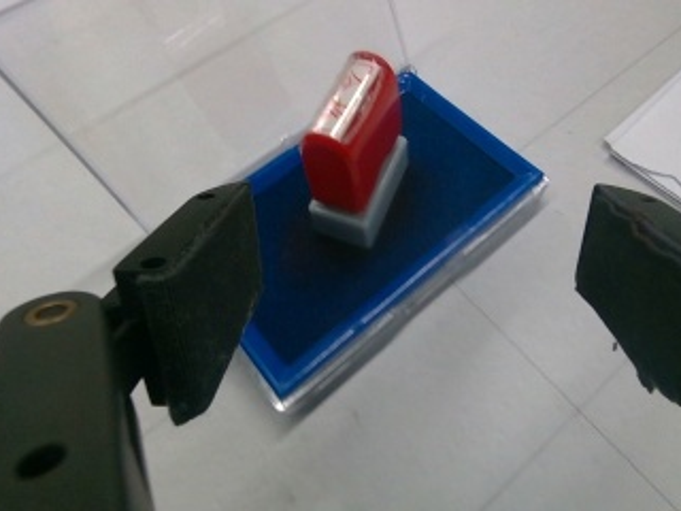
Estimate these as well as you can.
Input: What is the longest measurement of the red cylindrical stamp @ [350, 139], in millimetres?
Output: about 51 millimetres
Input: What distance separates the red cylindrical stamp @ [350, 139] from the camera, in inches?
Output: about 5.7 inches
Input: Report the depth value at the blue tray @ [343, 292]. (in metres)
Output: about 0.169 metres
